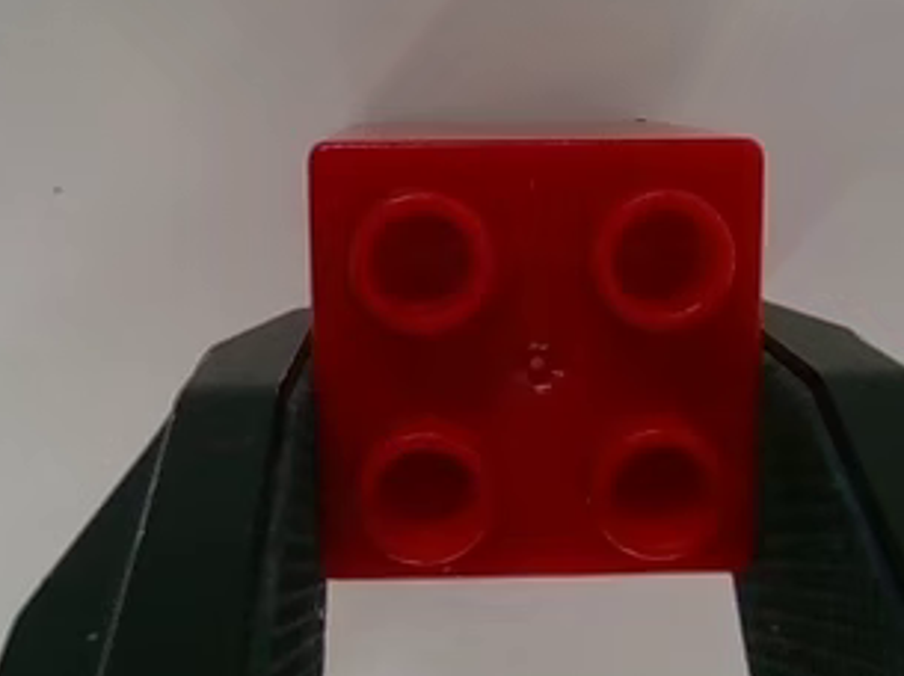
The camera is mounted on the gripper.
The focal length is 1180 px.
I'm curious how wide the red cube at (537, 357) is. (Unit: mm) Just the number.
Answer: 31
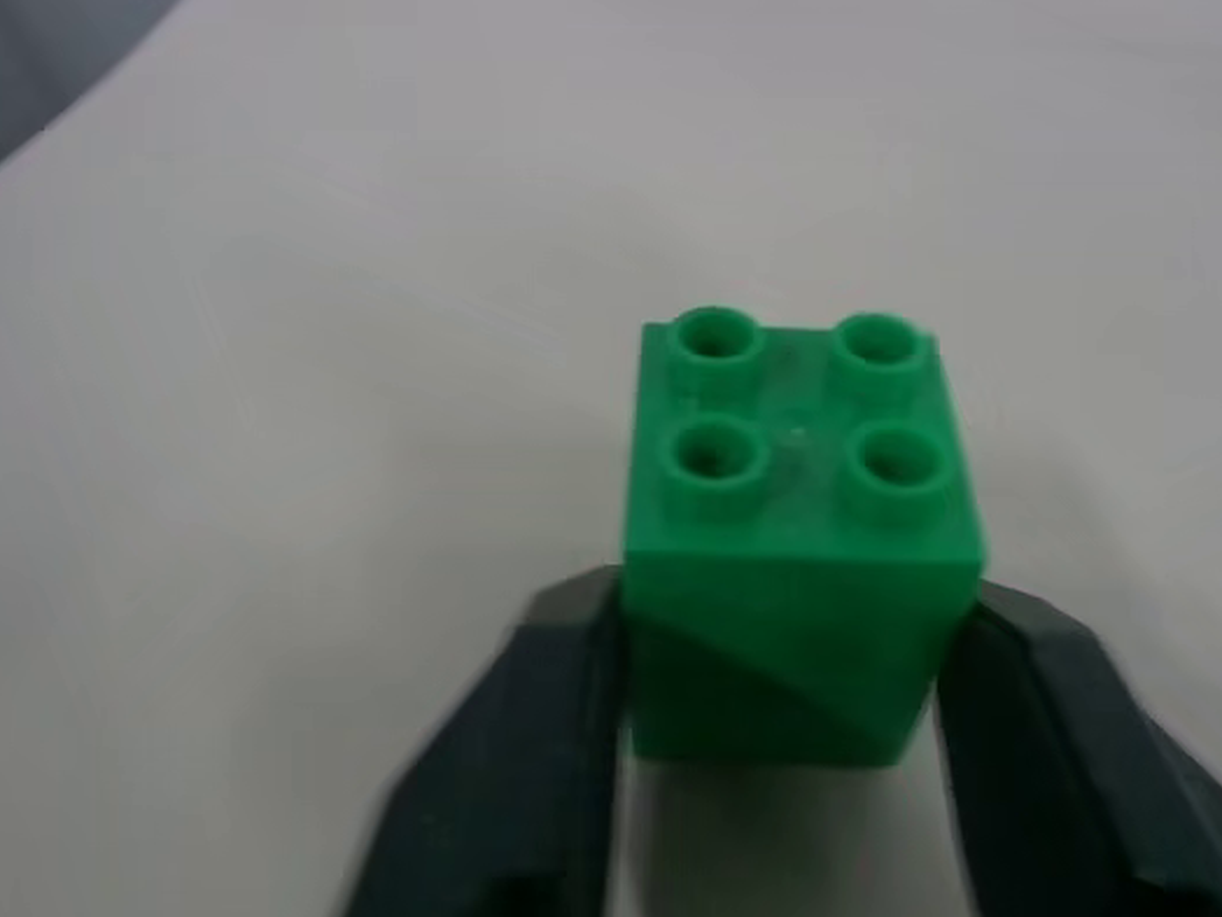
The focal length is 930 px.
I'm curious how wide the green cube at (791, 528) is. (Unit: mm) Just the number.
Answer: 32
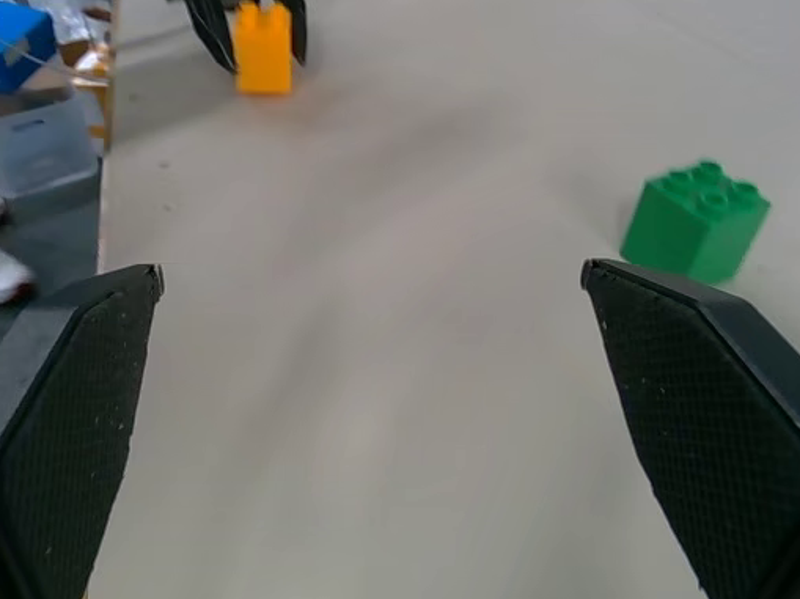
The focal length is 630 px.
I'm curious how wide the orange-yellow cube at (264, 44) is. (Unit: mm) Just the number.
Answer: 32
